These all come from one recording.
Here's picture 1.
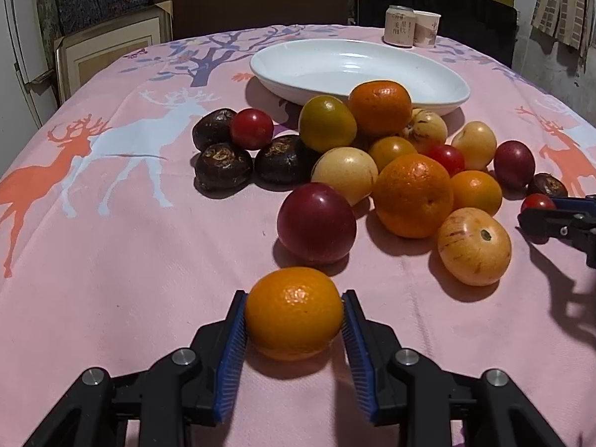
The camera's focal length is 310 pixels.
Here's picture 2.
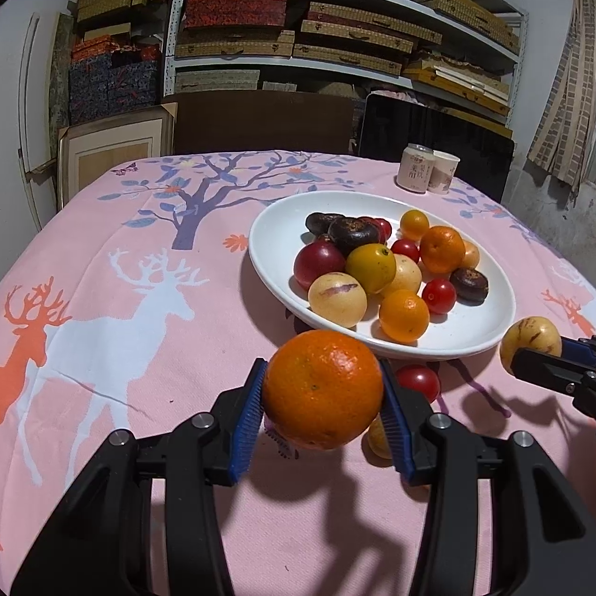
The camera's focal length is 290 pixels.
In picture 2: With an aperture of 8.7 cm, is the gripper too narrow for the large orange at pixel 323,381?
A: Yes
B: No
B: No
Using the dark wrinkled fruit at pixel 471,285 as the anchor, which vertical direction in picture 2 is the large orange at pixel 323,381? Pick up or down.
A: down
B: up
A: down
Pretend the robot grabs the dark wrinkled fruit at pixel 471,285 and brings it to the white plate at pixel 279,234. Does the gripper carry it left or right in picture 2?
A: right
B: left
B: left
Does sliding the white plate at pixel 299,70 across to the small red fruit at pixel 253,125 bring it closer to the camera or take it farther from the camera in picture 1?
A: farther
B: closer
B: closer
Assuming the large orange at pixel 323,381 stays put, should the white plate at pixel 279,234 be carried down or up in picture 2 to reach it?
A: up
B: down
B: down
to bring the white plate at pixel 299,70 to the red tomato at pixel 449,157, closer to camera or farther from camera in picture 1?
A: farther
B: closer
B: closer
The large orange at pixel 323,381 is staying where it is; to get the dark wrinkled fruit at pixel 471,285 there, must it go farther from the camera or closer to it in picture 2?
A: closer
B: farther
A: closer
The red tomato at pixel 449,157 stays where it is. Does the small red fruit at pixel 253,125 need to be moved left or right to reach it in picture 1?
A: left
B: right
B: right
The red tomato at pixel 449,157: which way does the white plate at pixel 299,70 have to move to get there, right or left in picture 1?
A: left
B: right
B: right
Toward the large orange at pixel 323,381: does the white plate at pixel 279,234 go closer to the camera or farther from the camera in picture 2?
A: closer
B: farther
A: closer
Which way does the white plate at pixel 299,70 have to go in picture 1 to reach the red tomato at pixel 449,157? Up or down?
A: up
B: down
B: down
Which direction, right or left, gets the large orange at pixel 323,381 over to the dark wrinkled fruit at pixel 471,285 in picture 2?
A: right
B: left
A: right
